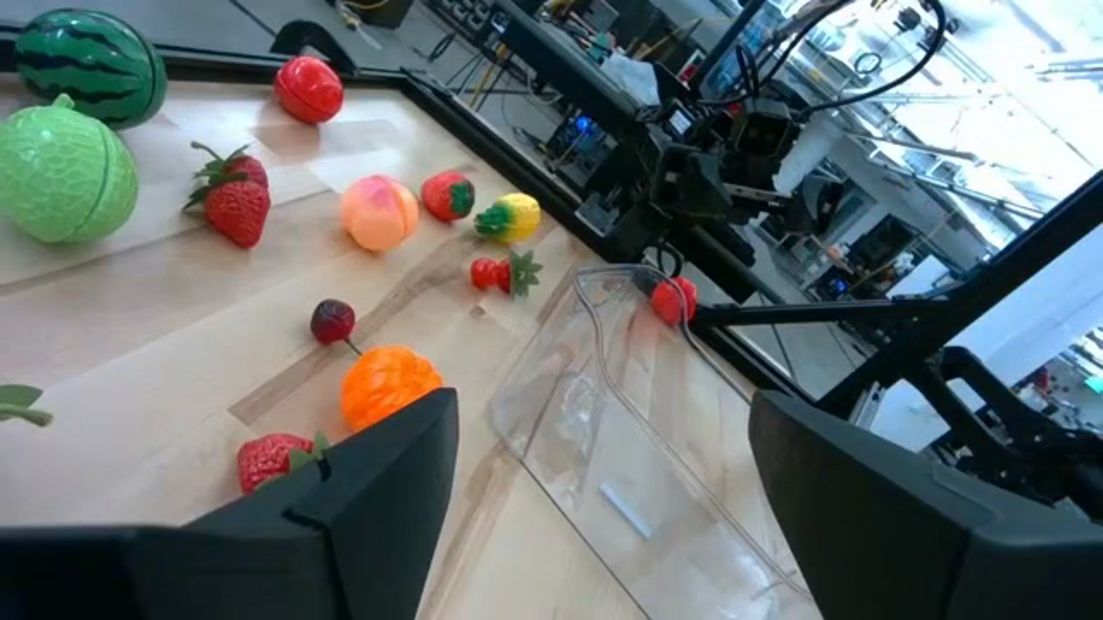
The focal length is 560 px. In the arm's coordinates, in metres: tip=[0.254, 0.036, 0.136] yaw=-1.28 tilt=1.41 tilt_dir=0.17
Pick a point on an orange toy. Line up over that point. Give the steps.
Orange toy: pixel (404, 372)
Spot straight below the gripper: below the picture
Gap right in the picture ≈ -0.017 m
Gap up in the picture ≈ 0.117 m
Picture right, in the arm's axes = (cos(yaw), sin(yaw)) = (cos(-1.28), sin(-1.28)) = (0.287, -0.958)
Picture up, in the arm's axes = (-sin(yaw), cos(yaw)) = (0.958, 0.287)
Move = gap right · picture right + gap up · picture up = -0.017 · (0.287, -0.958) + 0.117 · (0.958, 0.287) = (0.107, 0.050) m
Goal = tip + move = (0.254, 0.036) + (0.107, 0.050) = (0.361, 0.086) m
Length of the move = √(0.107² + 0.050²) = 0.118 m
Lined up before the move (within 0.02 m)? 0.118 ≥ 0.02, so no
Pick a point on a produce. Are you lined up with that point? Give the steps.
Produce: pixel (87, 57)
Spot straight below the gripper: below the picture
Gap right in the picture ≈ -0.221 m
Gap up in the picture ≈ 0.218 m
Picture right, in the arm's axes = (cos(yaw), sin(yaw)) = (cos(-1.28), sin(-1.28)) = (0.287, -0.958)
Picture up, in the arm's axes = (-sin(yaw), cos(yaw)) = (0.958, 0.287)
Move = gap right · picture right + gap up · picture up = -0.221 · (0.287, -0.958) + 0.218 · (0.958, 0.287) = (0.145, 0.274) m
Goal = tip + move = (0.254, 0.036) + (0.145, 0.274) = (0.399, 0.310) m
Length of the move = √(0.145² + 0.274²) = 0.310 m
Lined up (within 0.02 m)? 0.310 ≥ 0.02, so no
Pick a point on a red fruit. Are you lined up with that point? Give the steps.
Red fruit: pixel (266, 453)
Spot straight below the gripper: below the picture
Gap right in the picture ≈ -0.049 m
Gap up in the picture ≈ 0.063 m
Picture right, in the arm's axes = (cos(yaw), sin(yaw)) = (cos(-1.28), sin(-1.28)) = (0.287, -0.958)
Picture up, in the arm's axes = (-sin(yaw), cos(yaw)) = (0.958, 0.287)
Move = gap right · picture right + gap up · picture up = -0.049 · (0.287, -0.958) + 0.063 · (0.958, 0.287) = (0.046, 0.065) m
Goal = tip + move = (0.254, 0.036) + (0.046, 0.065) = (0.300, 0.101) m
Length of the move = √(0.046² + 0.065²) = 0.080 m
Lined up (within 0.02 m)? 0.080 ≥ 0.02, so no
